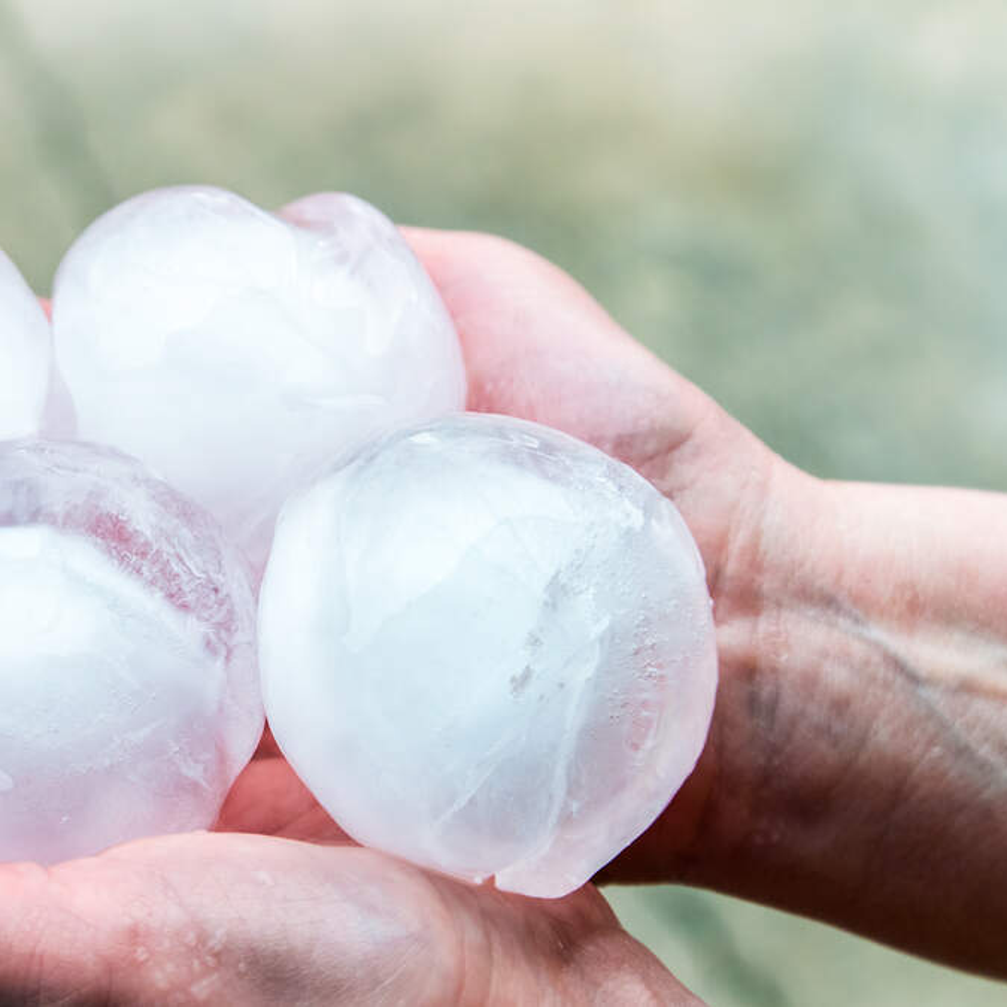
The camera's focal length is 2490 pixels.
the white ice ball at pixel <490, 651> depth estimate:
35.3 centimetres
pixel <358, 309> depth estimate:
41.5 centimetres
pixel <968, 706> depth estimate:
42.9 centimetres
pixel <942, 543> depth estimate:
43.8 centimetres
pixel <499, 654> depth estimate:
35.2 centimetres
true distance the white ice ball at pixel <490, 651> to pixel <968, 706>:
12.0 centimetres
